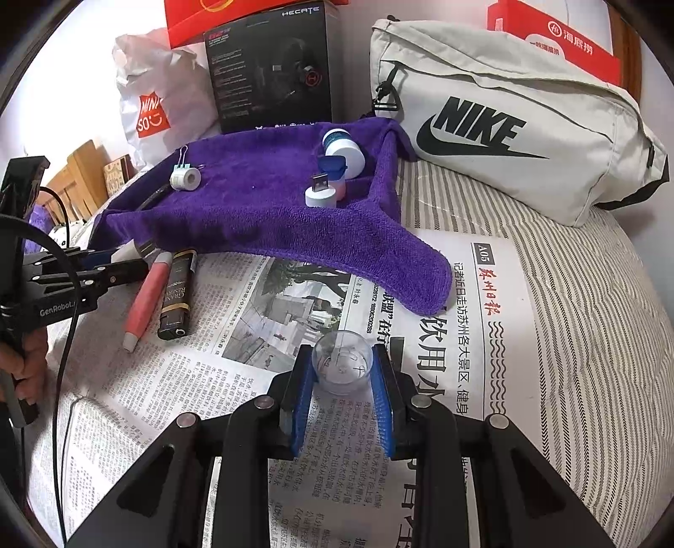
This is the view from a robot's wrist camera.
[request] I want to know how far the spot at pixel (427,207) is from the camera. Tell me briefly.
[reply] It's roughly 21.3 cm from the lens.
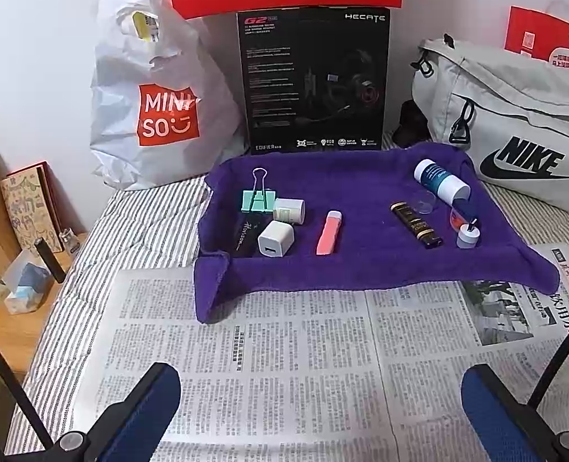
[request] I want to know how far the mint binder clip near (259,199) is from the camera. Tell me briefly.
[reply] It's roughly 42.8 cm from the lens.
